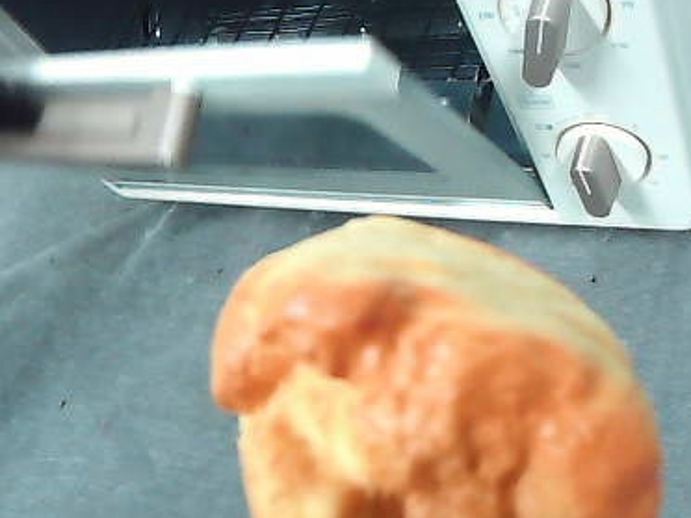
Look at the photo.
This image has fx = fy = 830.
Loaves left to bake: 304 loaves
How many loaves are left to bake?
There are 304 loaves left to bake.

How far does the golden-orange bread located at <433, 444> lie from the point of view of this shot in cm?
7.7

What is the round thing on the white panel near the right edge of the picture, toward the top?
It is a control knob with a grey handle on the toaster oven.

Does the spot at pixel <181, 233> sit beyond the 90 centimeters mark from the camera?
no

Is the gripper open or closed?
It can't be told from this photo, because the gripper's jaws aren't clearly in view.

At what distance from the camera does the spot at pixel <378, 84> appear in cm?
27.8

Given the spot at pixel <543, 90> and the spot at pixel <409, 374>, return the one farther from the camera.
spot at pixel <543, 90>

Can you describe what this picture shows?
A golden-brown bread-like item is close to the camera on a grey surface, in front of a white toaster oven with its door open.

